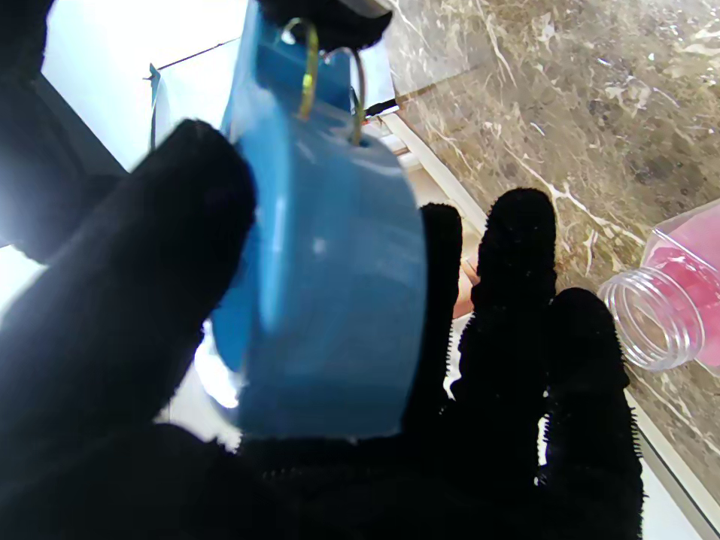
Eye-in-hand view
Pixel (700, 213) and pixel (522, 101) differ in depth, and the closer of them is pixel (700, 213).
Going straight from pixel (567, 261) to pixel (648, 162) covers 18.1 centimetres.
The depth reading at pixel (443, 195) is 80.6 centimetres.
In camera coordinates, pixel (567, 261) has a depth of 47.8 centimetres.
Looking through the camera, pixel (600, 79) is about 32.6 centimetres away.
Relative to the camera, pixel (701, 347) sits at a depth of 18.6 centimetres.
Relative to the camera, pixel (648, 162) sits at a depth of 31.3 centimetres.
